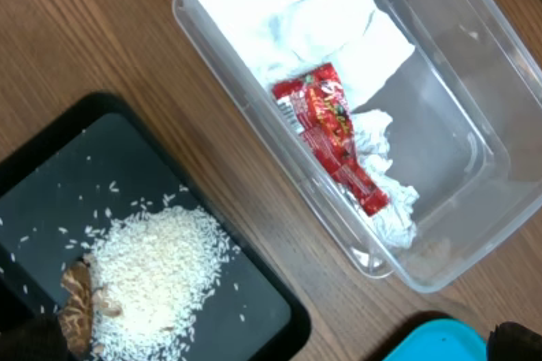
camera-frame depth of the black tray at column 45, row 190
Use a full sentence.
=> From the lens, the black tray is about 374 millimeters away.
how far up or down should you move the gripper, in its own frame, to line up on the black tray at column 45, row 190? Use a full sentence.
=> The up/down move of the end effector in its own frame that lines it up with the black tray at column 45, row 190 is 98 millimeters down.
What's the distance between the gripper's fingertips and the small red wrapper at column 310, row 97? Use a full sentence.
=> Measured at the fingertips, my distance to the small red wrapper at column 310, row 97 is 304 millimeters.
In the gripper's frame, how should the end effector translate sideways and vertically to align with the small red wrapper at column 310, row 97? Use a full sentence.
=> The alignment correction needed for the small red wrapper at column 310, row 97 in the gripper frame is 25 millimeters to the right and 29 millimeters down.
